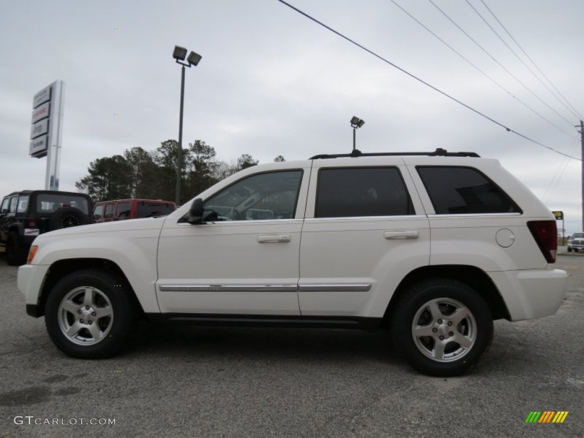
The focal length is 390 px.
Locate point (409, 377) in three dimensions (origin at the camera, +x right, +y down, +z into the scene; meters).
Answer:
(0.97, 1.30, 3.21)

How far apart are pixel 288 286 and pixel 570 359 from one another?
9.16 feet

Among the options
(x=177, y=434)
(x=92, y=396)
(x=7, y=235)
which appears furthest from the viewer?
(x=7, y=235)

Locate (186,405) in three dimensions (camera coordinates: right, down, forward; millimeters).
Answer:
(-735, 1297, 2703)

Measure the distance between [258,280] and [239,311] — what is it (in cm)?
32

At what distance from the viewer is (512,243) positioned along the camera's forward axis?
316 cm

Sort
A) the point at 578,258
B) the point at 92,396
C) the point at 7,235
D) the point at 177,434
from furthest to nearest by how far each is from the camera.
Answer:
1. the point at 578,258
2. the point at 7,235
3. the point at 92,396
4. the point at 177,434

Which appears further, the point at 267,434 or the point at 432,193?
the point at 432,193

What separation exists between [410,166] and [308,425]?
224 cm

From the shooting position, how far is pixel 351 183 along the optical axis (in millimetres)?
3465

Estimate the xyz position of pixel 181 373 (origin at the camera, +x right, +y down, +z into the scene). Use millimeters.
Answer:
(-935, 1307, 3299)

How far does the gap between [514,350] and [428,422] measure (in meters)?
1.99

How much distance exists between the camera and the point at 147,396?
286cm

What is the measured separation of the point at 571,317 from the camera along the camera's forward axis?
5422 mm

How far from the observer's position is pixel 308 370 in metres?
3.35

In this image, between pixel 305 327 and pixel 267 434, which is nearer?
pixel 267 434

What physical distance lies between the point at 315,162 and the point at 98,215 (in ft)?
42.4

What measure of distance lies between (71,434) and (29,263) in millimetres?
2025

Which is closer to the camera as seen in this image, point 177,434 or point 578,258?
point 177,434

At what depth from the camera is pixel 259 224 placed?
3.39 meters

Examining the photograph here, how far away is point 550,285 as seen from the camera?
311 centimetres

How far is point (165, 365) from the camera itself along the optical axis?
11.4 feet

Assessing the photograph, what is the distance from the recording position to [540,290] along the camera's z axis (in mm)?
3117
